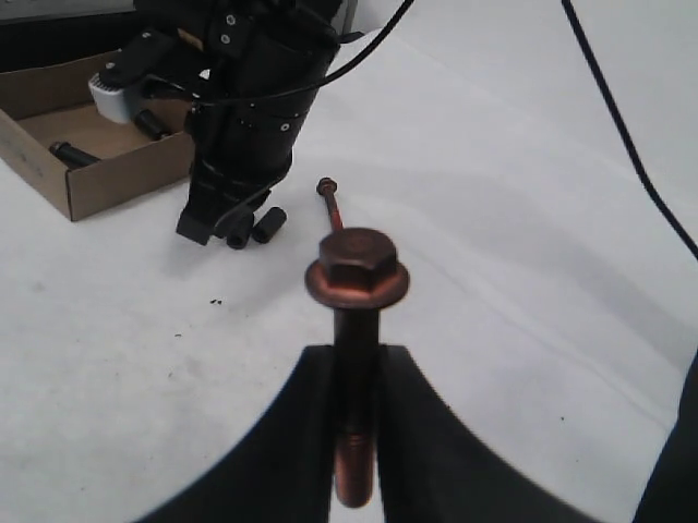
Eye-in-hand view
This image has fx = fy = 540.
The depth at the copper bolt located at [362, 274] is 9.8 cm.
Of the point at [313, 416] and the point at [15, 145], the one farther from the camera is the point at [15, 145].
The point at [161, 84] has a depth from the camera of 30.6 cm.
